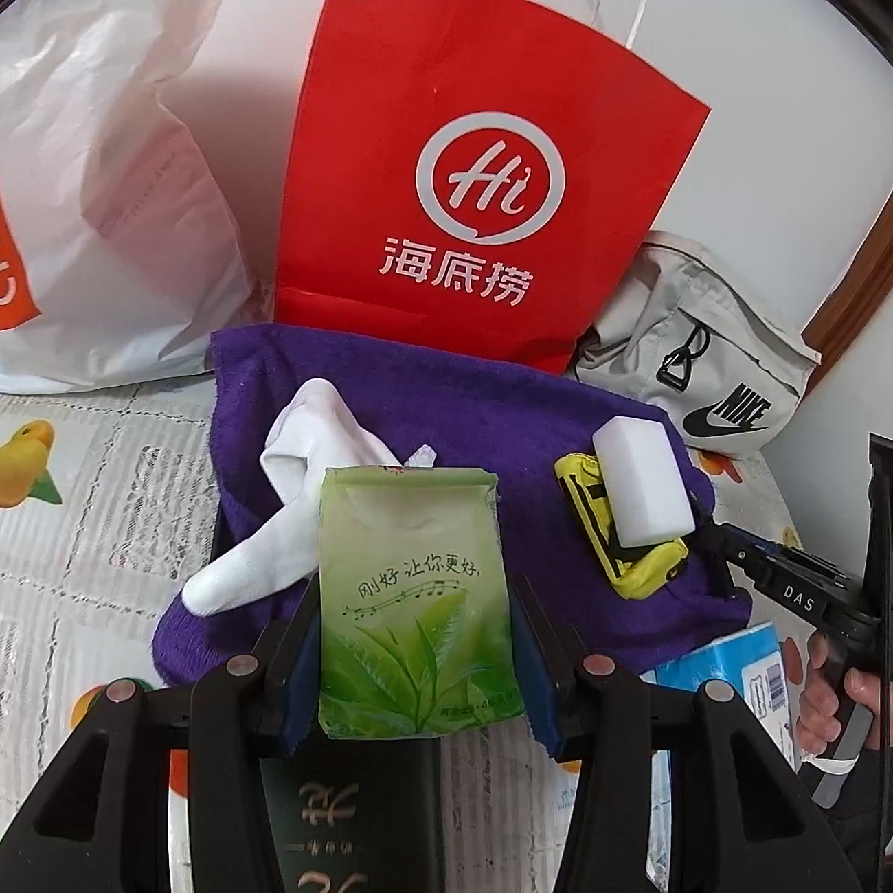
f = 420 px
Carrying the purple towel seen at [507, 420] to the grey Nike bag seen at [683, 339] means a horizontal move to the right in the frame.
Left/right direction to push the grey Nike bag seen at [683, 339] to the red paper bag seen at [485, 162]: left.
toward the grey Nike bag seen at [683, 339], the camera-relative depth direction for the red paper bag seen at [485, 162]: farther
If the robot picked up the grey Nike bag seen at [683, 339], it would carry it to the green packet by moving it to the left in the frame.
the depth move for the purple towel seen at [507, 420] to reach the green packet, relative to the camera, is closer
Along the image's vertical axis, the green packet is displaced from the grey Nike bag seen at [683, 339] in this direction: down.
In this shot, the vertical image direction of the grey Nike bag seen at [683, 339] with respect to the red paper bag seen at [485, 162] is down.
